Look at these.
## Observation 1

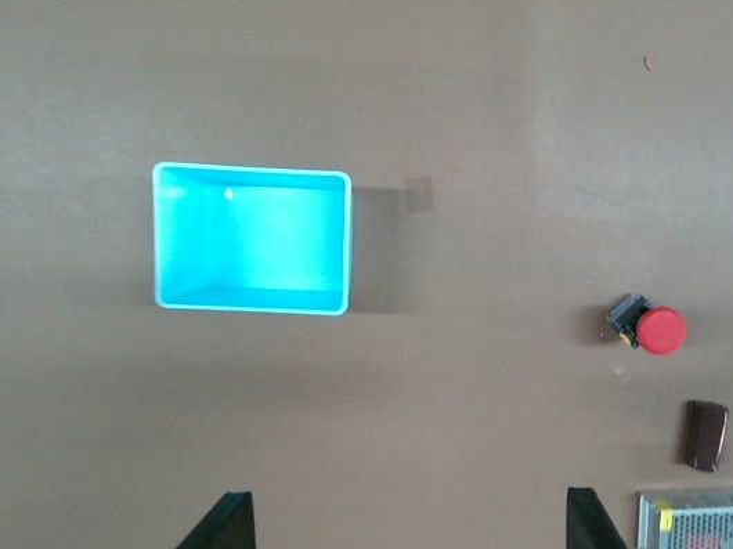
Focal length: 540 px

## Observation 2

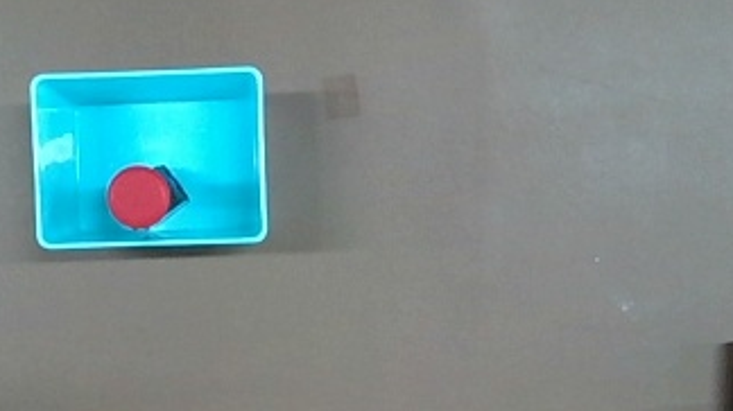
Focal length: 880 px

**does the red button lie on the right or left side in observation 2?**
Left.

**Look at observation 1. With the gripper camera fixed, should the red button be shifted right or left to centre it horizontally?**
Left.

